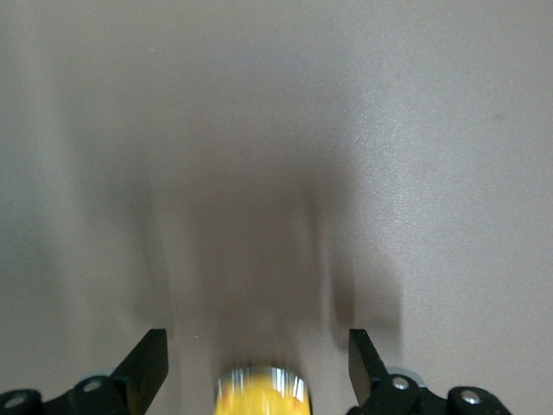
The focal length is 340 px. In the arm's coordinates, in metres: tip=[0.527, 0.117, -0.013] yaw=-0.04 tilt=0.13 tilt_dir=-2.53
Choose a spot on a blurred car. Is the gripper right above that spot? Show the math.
Blurred car: at (261, 392)
Going straight down, the gripper lands at: (258, 337)
Offset right in the image ≈ 0.005 m
Offset up in the image ≈ -0.017 m
Image right, in the arm's axes = (cos(yaw), sin(yaw)) = (cos(-0.04), sin(-0.04)) = (0.999, -0.040)
Image up, in the arm's axes = (-sin(yaw), cos(yaw)) = (0.040, 0.999)
Move = offset right × image right + offset up × image up = 0.005 × (0.999, -0.040) + (-0.017) × (0.040, 0.999) = (0.004, -0.017) m
Goal = tip + move = (0.527, 0.117) + (0.004, -0.017) = (0.531, 0.100) m
Distance to move = √(0.004² + (-0.017)²) = 0.017 m
Lined up (within 0.02 m)? 0.017 < 0.02, so yes
